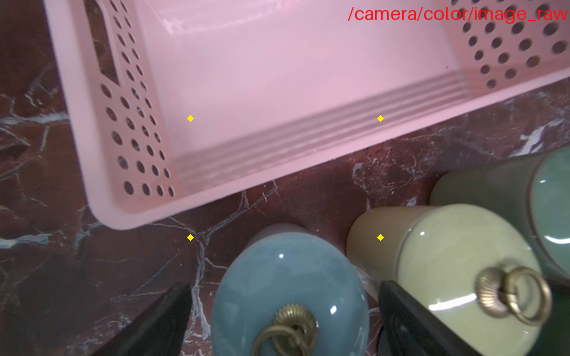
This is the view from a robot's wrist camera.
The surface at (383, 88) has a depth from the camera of 21 cm.
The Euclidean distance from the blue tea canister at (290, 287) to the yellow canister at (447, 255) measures 9 cm.
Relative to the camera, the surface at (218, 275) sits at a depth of 18 cm.
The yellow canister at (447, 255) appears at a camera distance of 10 cm.
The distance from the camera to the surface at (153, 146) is 16 cm.
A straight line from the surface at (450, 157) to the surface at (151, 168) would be 28 cm long.
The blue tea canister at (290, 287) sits 8 cm from the camera.
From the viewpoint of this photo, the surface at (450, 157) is 21 cm away.
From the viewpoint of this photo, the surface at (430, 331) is 6 cm away.
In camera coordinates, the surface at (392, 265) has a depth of 11 cm.
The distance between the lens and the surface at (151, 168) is 15 cm.
